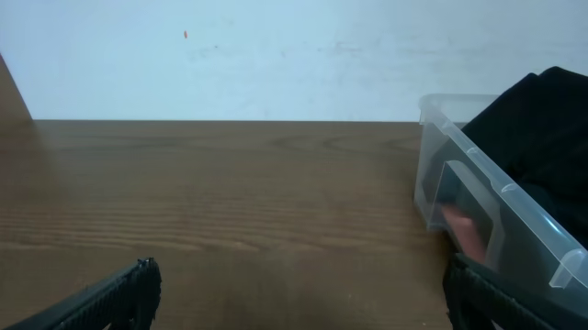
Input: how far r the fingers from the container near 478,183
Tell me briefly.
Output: Roughly 19.8 cm.
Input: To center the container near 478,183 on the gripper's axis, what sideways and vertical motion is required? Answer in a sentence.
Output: Move 14.2 cm right and 4.2 cm down.
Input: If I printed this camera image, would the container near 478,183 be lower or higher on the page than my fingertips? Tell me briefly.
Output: The container near 478,183 is higher in the camera image.
